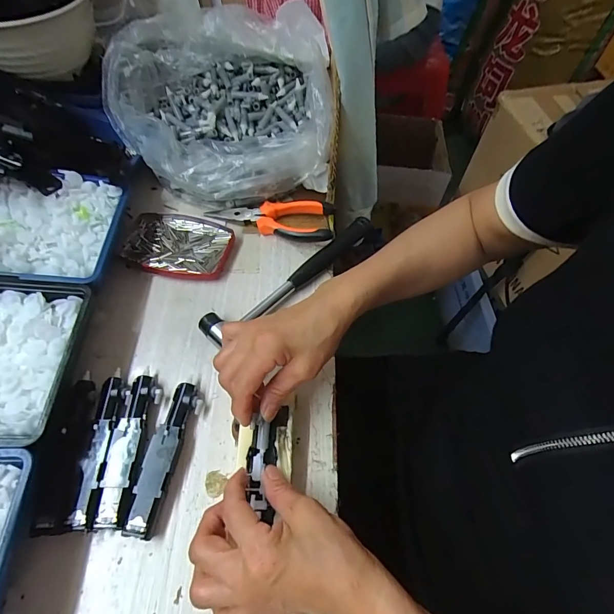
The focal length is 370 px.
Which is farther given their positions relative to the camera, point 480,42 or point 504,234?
point 480,42

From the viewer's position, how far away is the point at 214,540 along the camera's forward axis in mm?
237

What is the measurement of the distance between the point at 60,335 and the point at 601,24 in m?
1.593

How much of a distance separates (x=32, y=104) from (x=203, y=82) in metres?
0.206

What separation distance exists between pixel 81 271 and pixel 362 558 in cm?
34.4

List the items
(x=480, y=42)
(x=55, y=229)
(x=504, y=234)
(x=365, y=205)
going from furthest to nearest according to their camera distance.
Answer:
(x=480, y=42) → (x=365, y=205) → (x=55, y=229) → (x=504, y=234)

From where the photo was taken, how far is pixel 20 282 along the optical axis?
33.5 cm

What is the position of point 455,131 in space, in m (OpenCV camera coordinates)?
(0.613, -0.721, 1.524)

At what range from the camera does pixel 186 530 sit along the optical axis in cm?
29.1

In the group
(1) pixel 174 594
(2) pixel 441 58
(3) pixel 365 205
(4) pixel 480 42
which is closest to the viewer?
(1) pixel 174 594

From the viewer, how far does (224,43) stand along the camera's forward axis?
461mm

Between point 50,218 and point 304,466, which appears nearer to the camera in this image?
point 304,466

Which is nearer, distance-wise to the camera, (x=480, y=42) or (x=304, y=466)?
(x=304, y=466)

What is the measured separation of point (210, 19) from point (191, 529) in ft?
1.751

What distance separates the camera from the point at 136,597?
10.56 inches

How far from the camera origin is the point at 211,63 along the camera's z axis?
0.465 metres

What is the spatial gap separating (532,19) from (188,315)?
1429mm

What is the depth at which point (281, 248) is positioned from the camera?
444mm

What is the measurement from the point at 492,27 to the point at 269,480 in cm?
166.7

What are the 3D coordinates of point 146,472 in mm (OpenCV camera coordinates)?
(-128, 132, 295)

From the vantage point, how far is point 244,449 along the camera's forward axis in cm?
30.3

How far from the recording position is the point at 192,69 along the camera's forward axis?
1.549 feet

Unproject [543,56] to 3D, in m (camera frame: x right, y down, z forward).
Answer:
(0.769, -0.818, 1.206)
